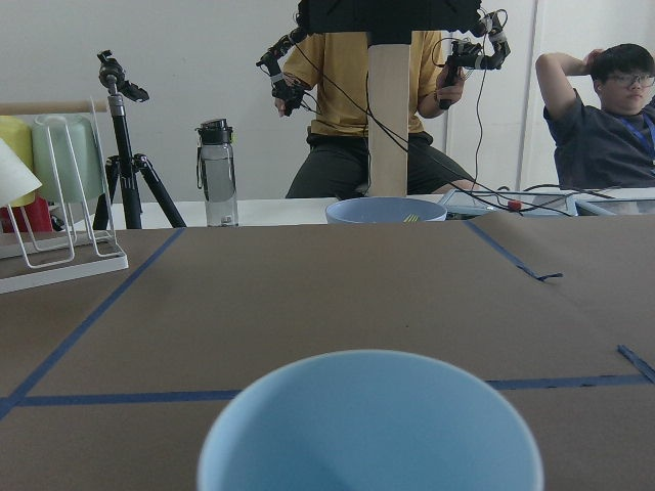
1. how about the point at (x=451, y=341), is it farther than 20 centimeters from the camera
Yes
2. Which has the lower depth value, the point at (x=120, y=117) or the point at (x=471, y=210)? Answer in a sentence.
Depth-wise, of the point at (x=120, y=117) and the point at (x=471, y=210), the nearer is the point at (x=120, y=117).
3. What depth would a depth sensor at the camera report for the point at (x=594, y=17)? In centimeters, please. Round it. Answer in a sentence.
Measured from the camera, the point at (x=594, y=17) is 239 centimeters away.
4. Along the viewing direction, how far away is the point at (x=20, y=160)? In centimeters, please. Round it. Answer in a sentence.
The distance between the lens and the point at (x=20, y=160) is 50 centimeters.
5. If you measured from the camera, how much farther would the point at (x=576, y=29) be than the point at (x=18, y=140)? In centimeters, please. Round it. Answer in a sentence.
Measured from the camera, the point at (x=576, y=29) sits behind the point at (x=18, y=140) by 191 centimeters.
